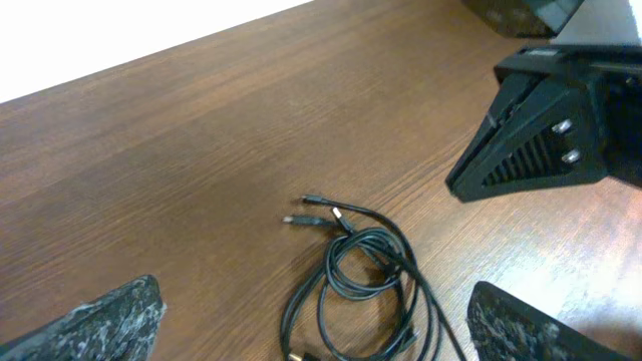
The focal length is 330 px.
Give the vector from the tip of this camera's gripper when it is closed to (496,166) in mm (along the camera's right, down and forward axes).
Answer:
(98, -42, 86)

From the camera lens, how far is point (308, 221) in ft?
1.277

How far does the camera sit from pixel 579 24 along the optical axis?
171 mm

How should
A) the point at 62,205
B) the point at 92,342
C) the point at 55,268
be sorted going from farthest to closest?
the point at 62,205, the point at 55,268, the point at 92,342

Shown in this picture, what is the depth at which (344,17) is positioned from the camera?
2.074 feet

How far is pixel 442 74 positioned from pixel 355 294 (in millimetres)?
439

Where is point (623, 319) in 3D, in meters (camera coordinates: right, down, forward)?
(0.371, 0.170, 0.397)

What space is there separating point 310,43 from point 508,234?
435 mm

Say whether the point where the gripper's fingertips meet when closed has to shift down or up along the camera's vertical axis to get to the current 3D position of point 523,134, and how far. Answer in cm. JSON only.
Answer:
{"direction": "up", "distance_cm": 5.8}

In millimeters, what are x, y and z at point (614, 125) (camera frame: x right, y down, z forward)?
(153, -29, 168)

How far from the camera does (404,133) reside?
1.627 feet

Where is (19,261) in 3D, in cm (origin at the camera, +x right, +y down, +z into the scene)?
(-29.7, 7.9, 31.7)

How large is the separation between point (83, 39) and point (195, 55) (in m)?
0.143

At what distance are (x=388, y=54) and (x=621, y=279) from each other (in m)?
0.484

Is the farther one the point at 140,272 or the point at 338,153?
the point at 338,153

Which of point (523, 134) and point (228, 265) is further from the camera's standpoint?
point (228, 265)

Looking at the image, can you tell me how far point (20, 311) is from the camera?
0.296 metres

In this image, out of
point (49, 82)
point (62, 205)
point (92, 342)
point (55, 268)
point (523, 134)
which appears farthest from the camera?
point (49, 82)

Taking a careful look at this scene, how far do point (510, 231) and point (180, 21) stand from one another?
0.564m

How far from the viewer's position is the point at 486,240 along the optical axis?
422mm

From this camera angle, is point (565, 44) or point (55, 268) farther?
point (55, 268)

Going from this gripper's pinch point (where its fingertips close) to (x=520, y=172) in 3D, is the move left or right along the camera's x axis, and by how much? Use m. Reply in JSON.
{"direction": "right", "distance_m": 0.115}

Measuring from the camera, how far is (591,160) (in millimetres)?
176

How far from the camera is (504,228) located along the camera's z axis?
17.20 inches

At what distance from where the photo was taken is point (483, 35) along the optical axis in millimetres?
689

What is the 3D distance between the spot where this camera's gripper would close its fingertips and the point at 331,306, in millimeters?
270

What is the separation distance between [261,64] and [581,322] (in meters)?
0.558
